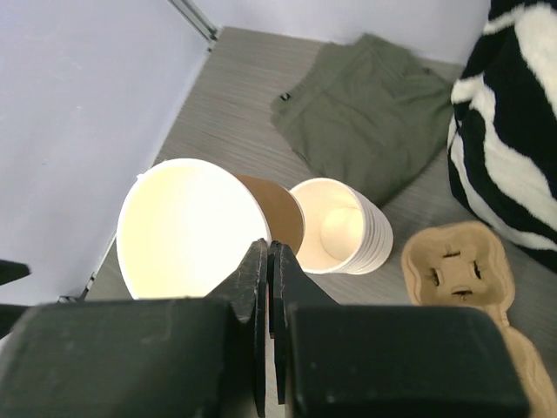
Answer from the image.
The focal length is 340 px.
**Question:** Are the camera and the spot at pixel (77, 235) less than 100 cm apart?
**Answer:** Yep

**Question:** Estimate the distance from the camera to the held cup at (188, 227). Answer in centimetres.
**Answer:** ~18.8 cm

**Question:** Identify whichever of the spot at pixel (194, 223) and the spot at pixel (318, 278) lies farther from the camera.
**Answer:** The spot at pixel (318, 278)

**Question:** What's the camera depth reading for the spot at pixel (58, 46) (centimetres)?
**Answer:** ~59.9 cm

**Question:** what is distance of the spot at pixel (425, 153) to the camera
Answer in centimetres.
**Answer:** ~48.2 cm

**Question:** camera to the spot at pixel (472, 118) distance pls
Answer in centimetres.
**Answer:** ~37.2 cm

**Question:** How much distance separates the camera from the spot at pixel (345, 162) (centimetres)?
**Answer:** ~52.4 cm

